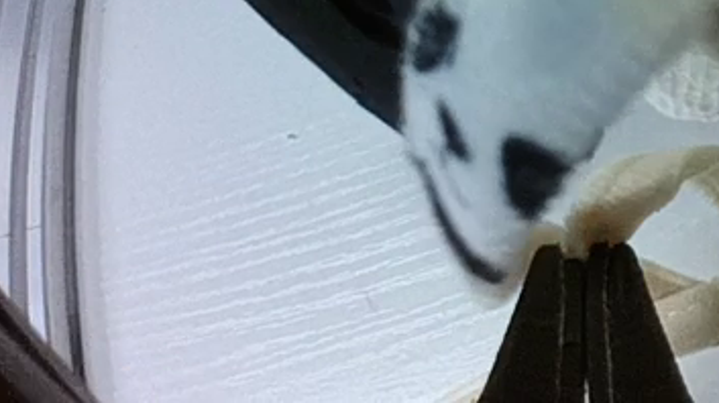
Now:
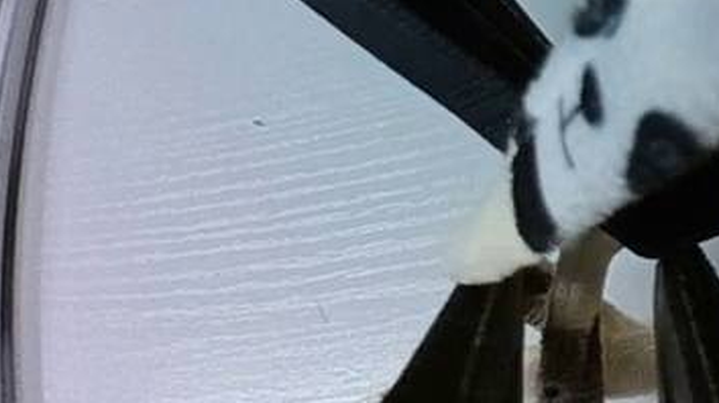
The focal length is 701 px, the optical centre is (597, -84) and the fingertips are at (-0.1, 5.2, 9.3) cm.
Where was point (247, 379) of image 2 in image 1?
[310, 375]
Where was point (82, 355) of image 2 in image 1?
[152, 375]
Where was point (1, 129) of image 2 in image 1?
[50, 178]
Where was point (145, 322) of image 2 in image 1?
[208, 335]
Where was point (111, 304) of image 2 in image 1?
[174, 323]
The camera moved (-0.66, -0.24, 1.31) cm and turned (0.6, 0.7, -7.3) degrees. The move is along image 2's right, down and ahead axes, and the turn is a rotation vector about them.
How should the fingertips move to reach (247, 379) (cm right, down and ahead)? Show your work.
Same point in image 1: (310, 375)
Lens distortion: too large to triangulate
Estimated depth ≈ 13.1 cm
Right of the camera ≈ -8.6 cm
Down from the camera ≈ 11.4 cm
From the fingertips = (right, down, depth) − fingertips = (-8.6, 11.4, 13.1) − (-0.1, 5.2, 9.3) = (-8.5, 6.2, 3.8) cm
Between the fingers? no
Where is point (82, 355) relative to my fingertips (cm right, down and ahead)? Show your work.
Same point in image 1: (152, 375)
Lens distortion: too large to triangulate
Estimated depth ≈ 12.9 cm
Right of the camera ≈ -14.1 cm
Down from the camera ≈ 12.0 cm
From the fingertips = (right, down, depth) − fingertips = (-14.1, 12.0, 12.9) − (-0.1, 5.2, 9.3) = (-14.0, 6.8, 3.6) cm
Between the fingers? no
